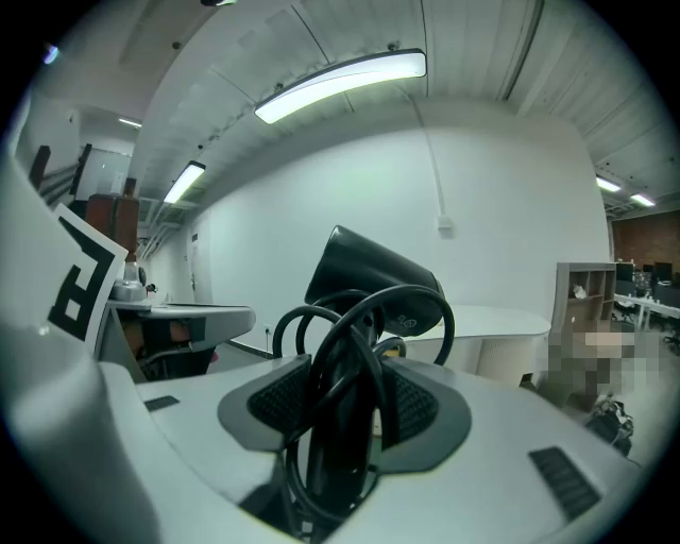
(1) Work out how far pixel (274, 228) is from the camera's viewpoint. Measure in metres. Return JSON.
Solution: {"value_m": 1.54}
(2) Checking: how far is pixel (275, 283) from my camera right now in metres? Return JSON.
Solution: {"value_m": 1.58}
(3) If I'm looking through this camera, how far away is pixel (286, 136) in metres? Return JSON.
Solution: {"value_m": 1.43}
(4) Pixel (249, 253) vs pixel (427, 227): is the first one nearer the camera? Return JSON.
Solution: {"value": false}
